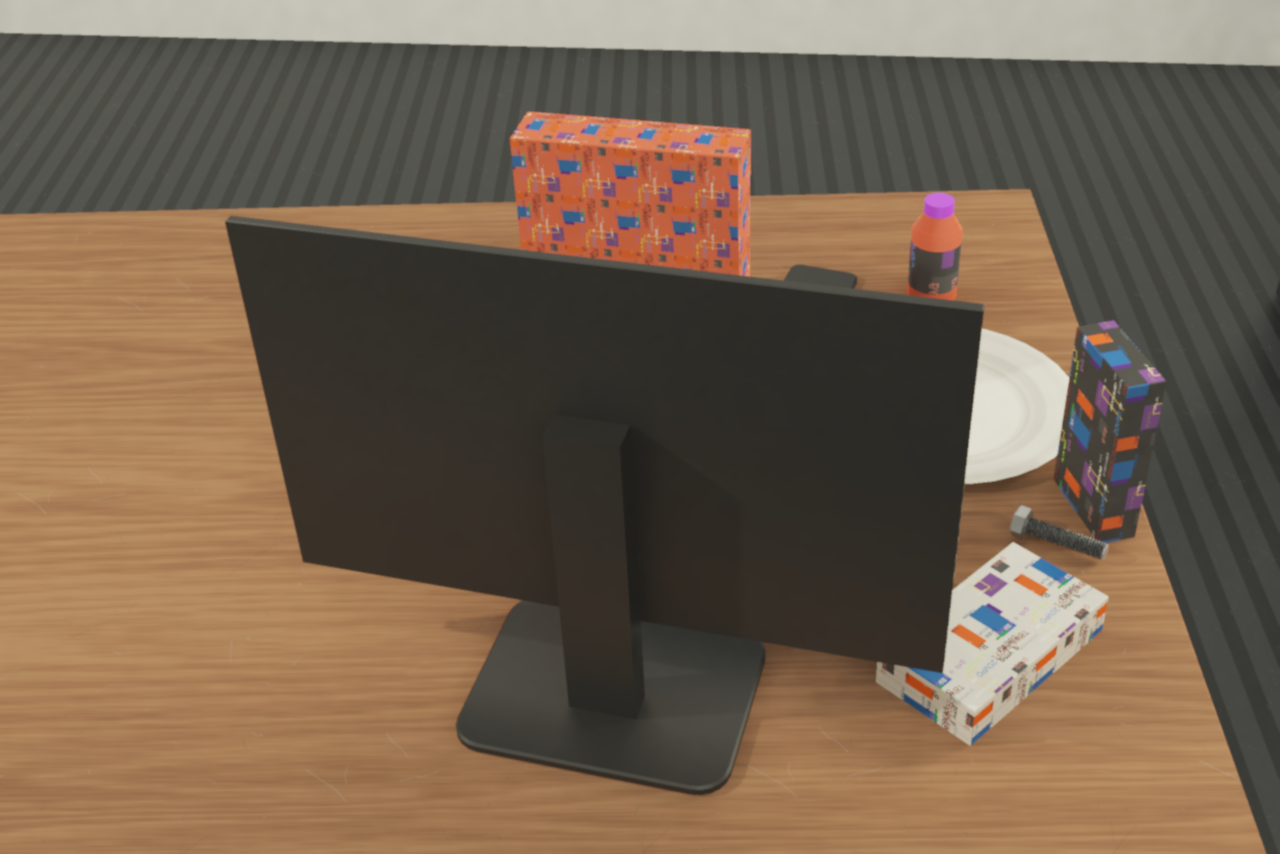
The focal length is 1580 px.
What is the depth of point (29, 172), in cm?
348.1
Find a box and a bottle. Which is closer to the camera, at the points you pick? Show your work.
Box: pixel (1108, 430), depth ≈ 132.3 cm
Bottle: pixel (935, 250), depth ≈ 164.2 cm
Depths: 132.3 < 164.2
Closer: box
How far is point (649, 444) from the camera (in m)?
1.090
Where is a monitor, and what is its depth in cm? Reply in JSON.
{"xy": [618, 473], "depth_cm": 107.8}
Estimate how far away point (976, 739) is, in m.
1.209
